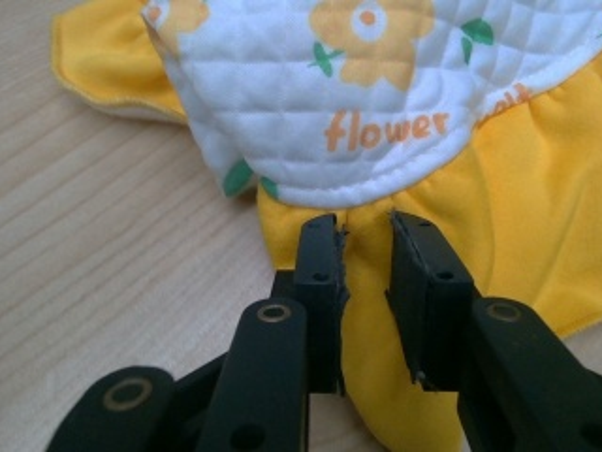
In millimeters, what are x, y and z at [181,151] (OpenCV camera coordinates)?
(-38, -24, 134)

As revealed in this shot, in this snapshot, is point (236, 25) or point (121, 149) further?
point (121, 149)

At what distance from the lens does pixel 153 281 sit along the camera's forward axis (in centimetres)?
11.9

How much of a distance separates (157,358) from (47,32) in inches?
4.88

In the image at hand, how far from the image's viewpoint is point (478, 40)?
9.7cm

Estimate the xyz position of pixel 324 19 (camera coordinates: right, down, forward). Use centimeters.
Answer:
(0.5, -4.4, 8.6)

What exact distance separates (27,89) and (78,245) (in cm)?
6.2

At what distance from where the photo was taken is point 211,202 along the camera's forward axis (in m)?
0.127

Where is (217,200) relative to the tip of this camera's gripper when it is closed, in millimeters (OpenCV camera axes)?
(-42, -14, 16)

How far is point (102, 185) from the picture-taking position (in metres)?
0.130

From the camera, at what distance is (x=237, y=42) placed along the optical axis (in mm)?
85

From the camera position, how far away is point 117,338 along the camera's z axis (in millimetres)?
114

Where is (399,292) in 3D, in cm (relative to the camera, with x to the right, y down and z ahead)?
(2.1, 1.4, 8.6)

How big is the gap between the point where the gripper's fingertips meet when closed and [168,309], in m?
0.056

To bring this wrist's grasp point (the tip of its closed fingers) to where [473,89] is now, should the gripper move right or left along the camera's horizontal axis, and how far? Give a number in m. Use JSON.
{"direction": "right", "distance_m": 0.026}

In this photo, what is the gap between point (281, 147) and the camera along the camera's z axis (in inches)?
3.63

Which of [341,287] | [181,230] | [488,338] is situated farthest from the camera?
[181,230]

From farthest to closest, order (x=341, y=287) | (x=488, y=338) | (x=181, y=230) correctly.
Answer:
1. (x=181, y=230)
2. (x=341, y=287)
3. (x=488, y=338)

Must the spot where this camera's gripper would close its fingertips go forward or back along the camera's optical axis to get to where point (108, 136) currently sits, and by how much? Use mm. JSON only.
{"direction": "forward", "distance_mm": 24}

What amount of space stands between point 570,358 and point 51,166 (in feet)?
0.474

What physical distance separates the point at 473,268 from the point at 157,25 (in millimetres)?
87

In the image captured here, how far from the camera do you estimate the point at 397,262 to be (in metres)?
0.088

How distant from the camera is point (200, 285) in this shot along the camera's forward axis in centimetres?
11.9

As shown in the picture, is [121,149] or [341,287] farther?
[121,149]

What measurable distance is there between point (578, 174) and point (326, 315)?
0.074m

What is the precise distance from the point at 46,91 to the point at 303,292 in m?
0.125

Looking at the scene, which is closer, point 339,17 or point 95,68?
point 339,17
